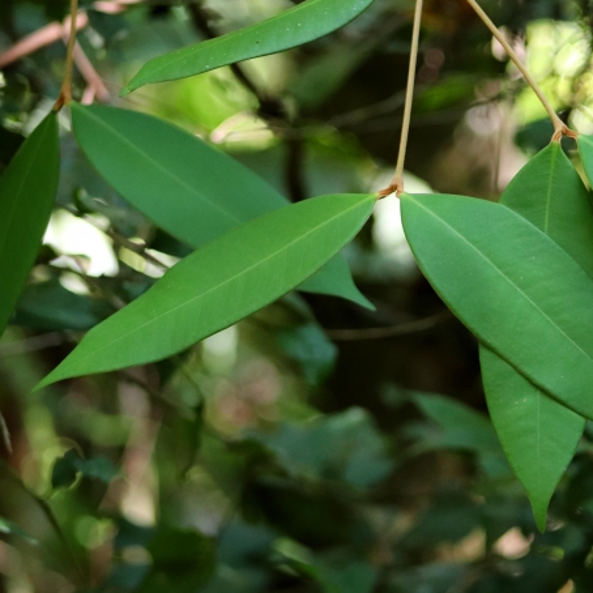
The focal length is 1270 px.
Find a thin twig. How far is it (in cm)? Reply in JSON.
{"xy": [412, 75], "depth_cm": 28.6}
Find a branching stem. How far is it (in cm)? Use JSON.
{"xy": [506, 46], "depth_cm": 27.8}
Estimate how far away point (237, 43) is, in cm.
28.1
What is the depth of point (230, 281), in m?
0.272
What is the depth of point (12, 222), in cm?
30.9
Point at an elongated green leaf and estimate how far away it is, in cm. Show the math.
Position in the image: (508, 389)
Opposite edges: (540, 528), (558, 146)
Apparent size = √((558 - 540)² + (528 - 146)²) = 382 px
True size ≈ 8.2 cm
Depth = focal length · true size / apparent size = 1270 · 8.2 / 382 = 27.3 cm
